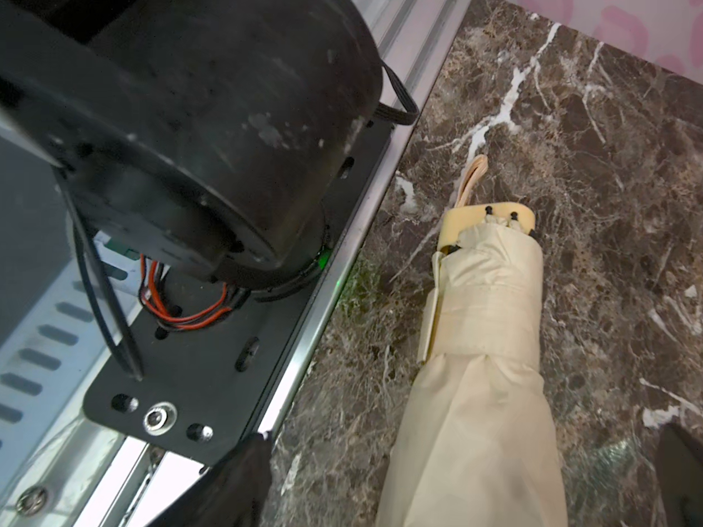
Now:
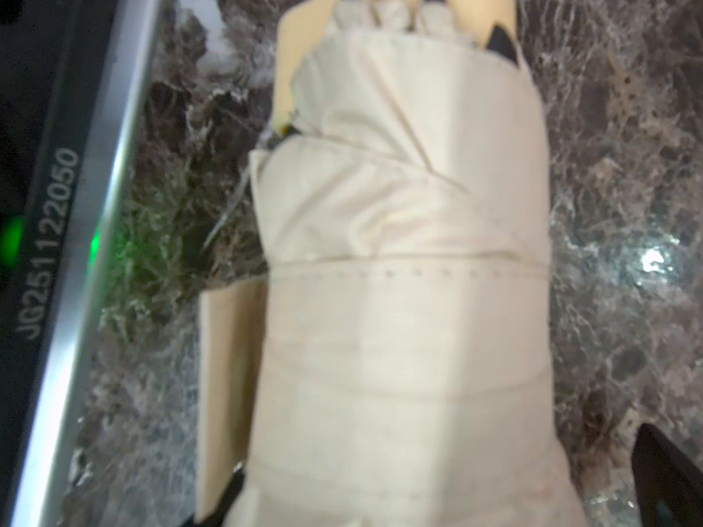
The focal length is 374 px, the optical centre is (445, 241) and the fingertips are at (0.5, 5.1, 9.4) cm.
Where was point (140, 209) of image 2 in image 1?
[364, 260]
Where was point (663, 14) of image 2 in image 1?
[599, 229]
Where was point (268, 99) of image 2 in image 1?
[428, 227]
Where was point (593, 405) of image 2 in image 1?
[558, 399]
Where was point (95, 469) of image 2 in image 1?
[319, 374]
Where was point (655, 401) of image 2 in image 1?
[589, 404]
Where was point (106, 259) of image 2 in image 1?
[345, 277]
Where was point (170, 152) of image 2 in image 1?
[382, 239]
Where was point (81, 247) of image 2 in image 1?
[337, 269]
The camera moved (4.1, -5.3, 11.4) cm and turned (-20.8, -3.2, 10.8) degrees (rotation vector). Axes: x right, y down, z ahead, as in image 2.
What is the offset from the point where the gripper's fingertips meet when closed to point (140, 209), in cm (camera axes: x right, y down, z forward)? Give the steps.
Match in image 1: (364, 260)
Lens distortion: small
Corrected for the turn = (364, 260) rotated by (20.8, 3.2, -10.8) degrees = (375, 135)
Shift in x = 375 - 140 = 235 px
Pixels from centre = 375 - 445 = -70 px
Depth = (focal length * move right - pixels from centre * move ahead) / shift = (374 * 4.1 - (-70) * 11.4) / 235 = (1533.4 - (-798)) / 235 = 2331.4 / 235 = 9.9 cm
Right of the camera = (x - centre x) * depth / focal length = (140 - 445) * 9.9 / 374 = -8.1 cm
Down from the camera = (y - centre y) * depth / focal length = (209 - 241) * 9.9 / 374 = -0.8 cm
From the fingertips = (right, down, depth) - fingertips = (-8.1, -0.8, 9.9) - (0.5, 5.1, 9.4) = (-8.6, -5.9, 0.5) cm
If I closed now, would that point be between the fingertips? no
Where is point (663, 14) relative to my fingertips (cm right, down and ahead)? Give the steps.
Match in image 1: (599, 229)
Lens distortion: small
Corrected for the turn = (599, 229) rotated by (20.8, 3.2, -10.8) degrees = (622, 47)
Shift in x = 622 - 663 = -41 px
Pixels from centre = 622 - 445 = 177 px
Depth = (focal length * move right - pixels from centre * move ahead) / shift = (374 * 4.1 - 177 * 11.4) / (-41) = (1533.4 - 2017.8) / (-41) = -484.4 / (-41) = 11.8 cm
Right of the camera ≈ 6.9 cm
Down from the camera ≈ -6.7 cm
From the fingertips = (right, down, depth) - fingertips = (6.9, -6.7, 11.8) - (0.5, 5.1, 9.4) = (6.4, -11.8, 2.4) cm
If I closed now, would that point be between the fingertips? no
